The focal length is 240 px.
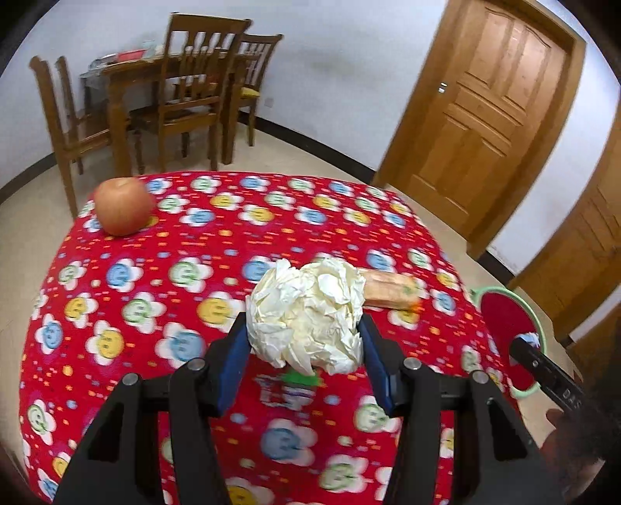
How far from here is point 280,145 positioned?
71.16 inches

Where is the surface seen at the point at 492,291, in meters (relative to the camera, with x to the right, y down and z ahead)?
(0.381, 0.071, 0.381)

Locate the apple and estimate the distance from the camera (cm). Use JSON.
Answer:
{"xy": [123, 205], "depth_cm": 19.3}

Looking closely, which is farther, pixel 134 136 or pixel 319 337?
pixel 134 136

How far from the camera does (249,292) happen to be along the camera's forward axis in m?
0.214

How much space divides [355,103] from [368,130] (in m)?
0.228

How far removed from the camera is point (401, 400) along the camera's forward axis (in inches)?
2.44

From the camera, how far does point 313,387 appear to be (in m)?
0.155

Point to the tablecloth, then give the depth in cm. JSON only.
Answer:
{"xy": [186, 295], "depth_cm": 19.3}

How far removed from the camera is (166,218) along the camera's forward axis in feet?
0.820

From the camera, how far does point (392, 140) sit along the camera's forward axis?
1399 millimetres

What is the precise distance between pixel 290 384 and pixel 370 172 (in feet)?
5.632

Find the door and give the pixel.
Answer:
(489, 104)

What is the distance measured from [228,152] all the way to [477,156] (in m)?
1.721

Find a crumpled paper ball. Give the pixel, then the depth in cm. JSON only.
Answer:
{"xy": [306, 315], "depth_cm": 9.8}

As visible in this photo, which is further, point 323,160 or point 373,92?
point 323,160

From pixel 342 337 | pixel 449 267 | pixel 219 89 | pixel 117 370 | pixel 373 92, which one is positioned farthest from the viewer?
pixel 373 92

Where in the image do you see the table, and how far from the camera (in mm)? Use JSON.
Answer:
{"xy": [155, 310], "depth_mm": 172}

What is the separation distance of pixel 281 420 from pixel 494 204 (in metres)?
1.914

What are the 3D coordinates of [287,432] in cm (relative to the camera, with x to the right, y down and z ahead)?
(-1.5, 12.6, 13.8)

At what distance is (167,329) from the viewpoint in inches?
6.54

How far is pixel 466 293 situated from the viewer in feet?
0.954
